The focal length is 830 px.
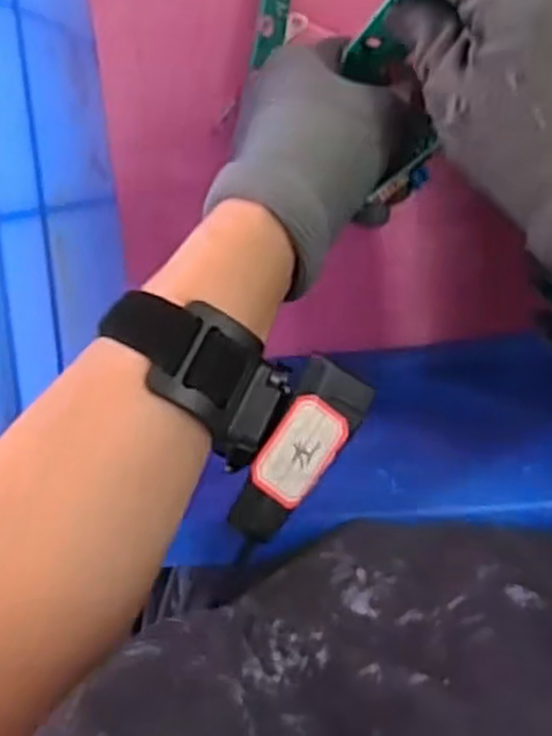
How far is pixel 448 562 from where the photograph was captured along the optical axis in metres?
0.283

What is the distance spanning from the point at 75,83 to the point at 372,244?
0.637 ft

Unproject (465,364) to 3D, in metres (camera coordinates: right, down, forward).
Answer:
(0.110, -0.005, 0.503)

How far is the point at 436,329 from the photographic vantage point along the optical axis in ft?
1.616

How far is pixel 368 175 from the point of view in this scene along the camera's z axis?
0.335 meters

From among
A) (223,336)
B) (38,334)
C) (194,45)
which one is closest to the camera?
(223,336)

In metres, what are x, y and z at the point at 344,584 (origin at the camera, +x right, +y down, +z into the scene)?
(0.021, 0.067, 0.288)

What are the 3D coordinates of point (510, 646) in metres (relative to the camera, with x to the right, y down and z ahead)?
(0.056, 0.065, 0.221)

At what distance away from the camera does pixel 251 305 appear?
308 millimetres

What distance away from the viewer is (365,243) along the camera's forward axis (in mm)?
493

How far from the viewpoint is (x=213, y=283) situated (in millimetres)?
297

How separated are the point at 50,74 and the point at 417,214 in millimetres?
223

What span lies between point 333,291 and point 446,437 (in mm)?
132

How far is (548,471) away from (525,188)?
0.129 meters

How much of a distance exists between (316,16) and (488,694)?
15.26 inches

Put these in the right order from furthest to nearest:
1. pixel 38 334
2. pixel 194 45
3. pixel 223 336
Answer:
1. pixel 194 45
2. pixel 38 334
3. pixel 223 336

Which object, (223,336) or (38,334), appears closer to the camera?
(223,336)

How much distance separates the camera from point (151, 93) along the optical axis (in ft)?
1.593

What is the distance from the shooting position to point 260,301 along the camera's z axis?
1.023 ft

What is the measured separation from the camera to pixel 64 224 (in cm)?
39.7

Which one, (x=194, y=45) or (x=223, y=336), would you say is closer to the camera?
(x=223, y=336)

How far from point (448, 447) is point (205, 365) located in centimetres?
14.8
